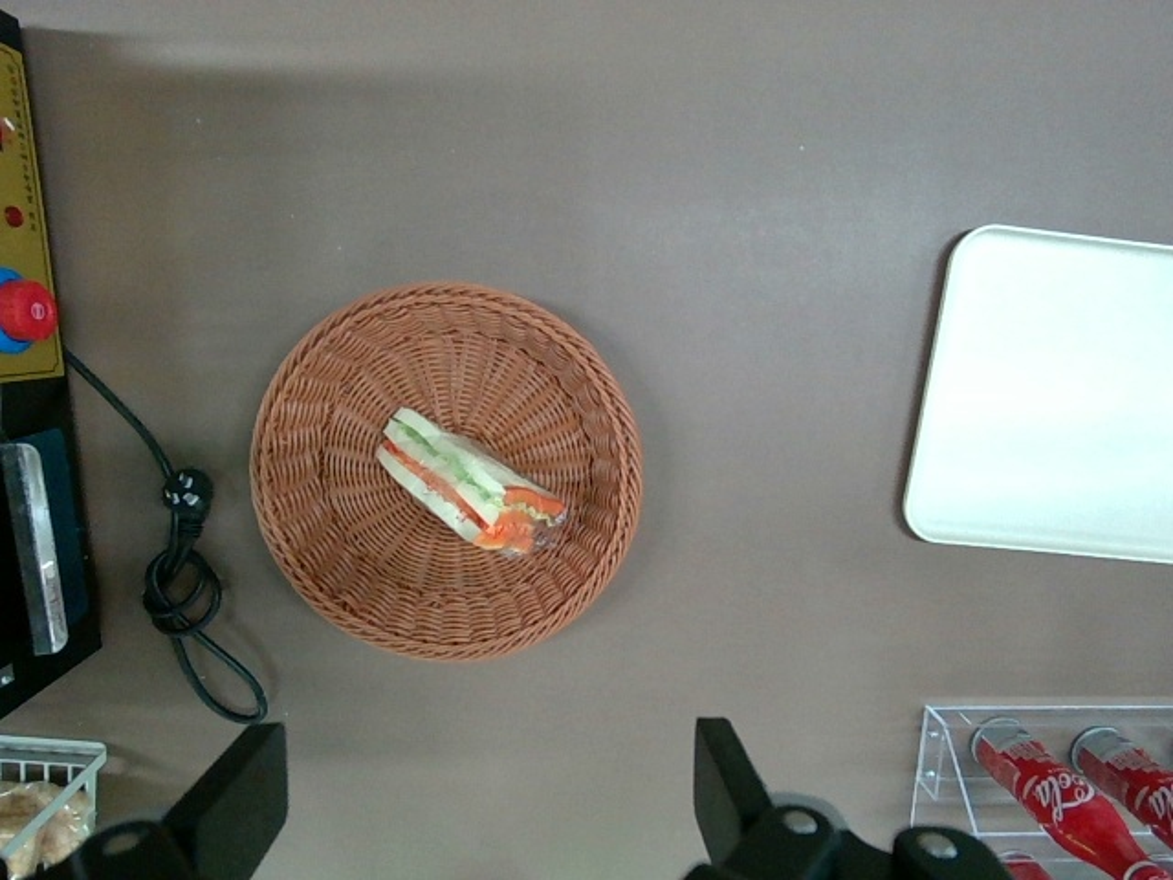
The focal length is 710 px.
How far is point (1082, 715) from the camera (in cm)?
65.3
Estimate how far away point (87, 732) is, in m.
0.62
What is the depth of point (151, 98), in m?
0.53
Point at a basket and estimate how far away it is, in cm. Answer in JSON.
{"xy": [330, 550], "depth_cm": 56.7}
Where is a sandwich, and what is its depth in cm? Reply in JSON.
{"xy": [470, 483], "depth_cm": 47.8}
